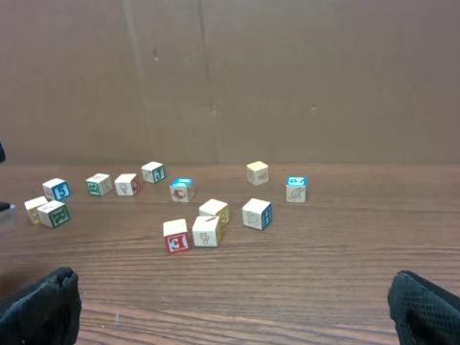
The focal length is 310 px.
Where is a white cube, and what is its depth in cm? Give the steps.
Pixel: (207, 229)
Endpoints: (206, 217), (206, 246)
Span in the image = 246 - 217 = 29 px
Real span ~ 3.8 cm
Distance = focal length * real span / span in the image = 310 * 3.8 / 29 = 40.6 cm
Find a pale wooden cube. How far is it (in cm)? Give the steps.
Pixel: (258, 207)
Endpoints: (242, 214), (271, 214)
Span in the image = 271 - 242 = 29 px
Real span ~ 4.1 cm
Distance = focal length * real span / span in the image = 310 * 4.1 / 29 = 43.8 cm
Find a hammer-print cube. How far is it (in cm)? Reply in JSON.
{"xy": [56, 187], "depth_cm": 54.0}
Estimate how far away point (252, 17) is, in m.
0.514
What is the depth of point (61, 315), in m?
0.084
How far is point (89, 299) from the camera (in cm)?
34.2
